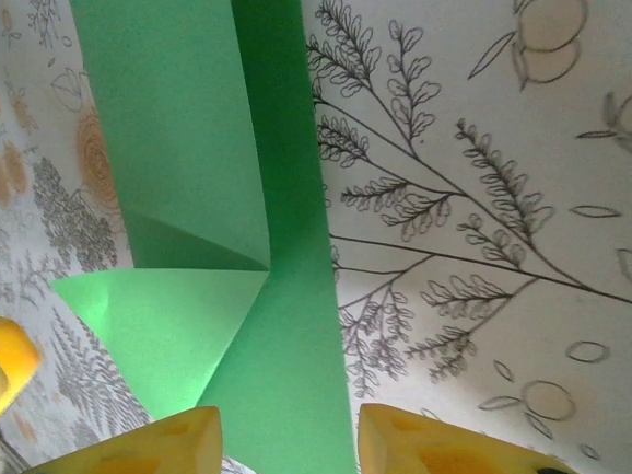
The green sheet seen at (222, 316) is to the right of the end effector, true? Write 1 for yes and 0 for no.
0

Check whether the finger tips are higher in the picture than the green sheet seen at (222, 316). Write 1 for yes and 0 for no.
0

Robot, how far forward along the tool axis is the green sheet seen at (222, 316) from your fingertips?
4.6 centimeters

